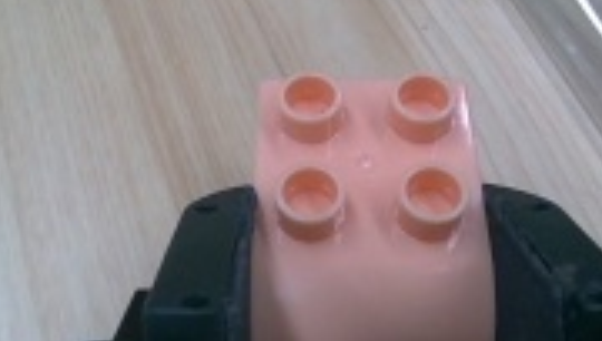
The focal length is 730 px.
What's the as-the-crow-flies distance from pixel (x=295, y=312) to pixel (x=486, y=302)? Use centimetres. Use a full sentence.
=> The distance from pixel (x=295, y=312) to pixel (x=486, y=302) is 2.1 centimetres.
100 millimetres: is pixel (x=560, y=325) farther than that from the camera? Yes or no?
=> No.
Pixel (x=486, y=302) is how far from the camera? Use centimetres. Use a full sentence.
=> Looking through the camera, pixel (x=486, y=302) is about 8.0 centimetres away.
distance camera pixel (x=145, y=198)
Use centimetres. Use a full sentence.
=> Measured from the camera, pixel (x=145, y=198) is 12.6 centimetres away.
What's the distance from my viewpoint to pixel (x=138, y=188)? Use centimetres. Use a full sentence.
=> The z-distance from the camera to pixel (x=138, y=188) is 12.8 centimetres.
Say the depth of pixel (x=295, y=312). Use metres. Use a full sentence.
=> The distance from the camera to pixel (x=295, y=312) is 0.081 metres.
